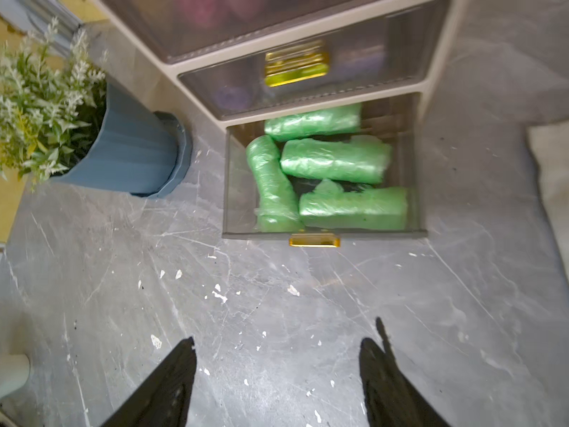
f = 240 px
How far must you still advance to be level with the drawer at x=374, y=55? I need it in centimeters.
13.3

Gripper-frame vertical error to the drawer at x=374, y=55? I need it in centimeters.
up 10.5

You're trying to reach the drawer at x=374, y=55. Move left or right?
right

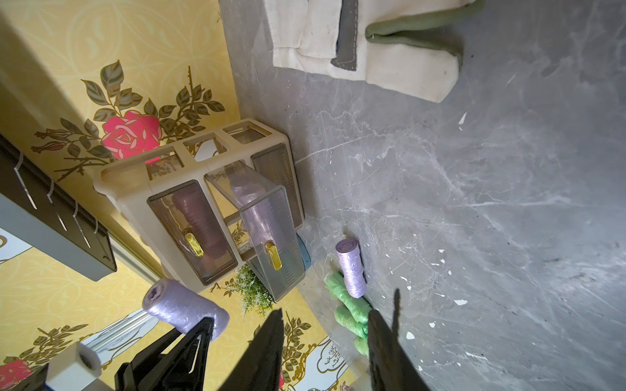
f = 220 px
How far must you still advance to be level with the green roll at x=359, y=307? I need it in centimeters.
22.4

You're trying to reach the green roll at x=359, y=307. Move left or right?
right

